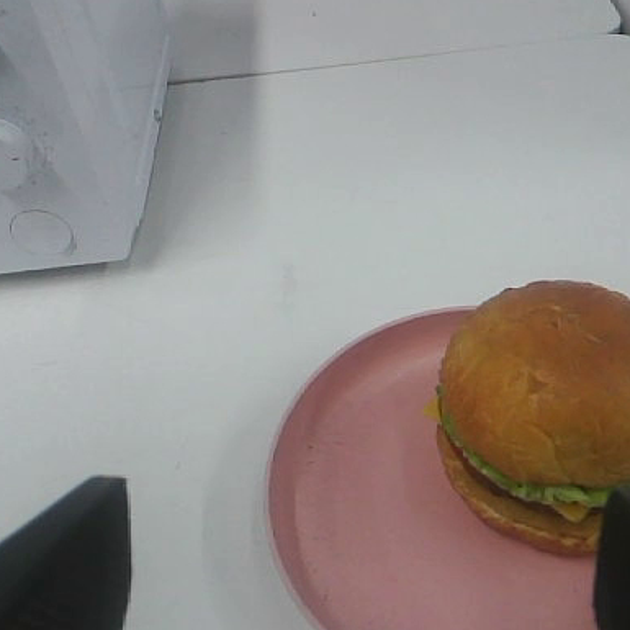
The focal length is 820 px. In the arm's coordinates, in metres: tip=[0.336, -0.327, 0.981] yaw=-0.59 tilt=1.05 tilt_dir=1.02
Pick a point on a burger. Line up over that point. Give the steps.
Burger: pixel (563, 411)
Going straight down, the gripper lands: below the image
Gap right in the image ~ 0.066 m
Gap up in the image ~ 0.120 m
Image right, in the arm's axes = (cos(yaw), sin(yaw)) = (cos(-0.59), sin(-0.59)) = (0.831, -0.556)
Image up, in the arm's axes = (-sin(yaw), cos(yaw)) = (0.556, 0.831)
Move = gap right * image right + gap up * image up = 0.066 * (0.831, -0.556) + 0.120 * (0.556, 0.831) = (0.122, 0.063) m
Target = tip + move = (0.336, -0.327) + (0.122, 0.063) = (0.458, -0.264) m
Length of the move = sqrt(0.122**2 + 0.063**2) = 0.137 m
Already lined up (within 0.02 m)? 0.137 >= 0.02, so no
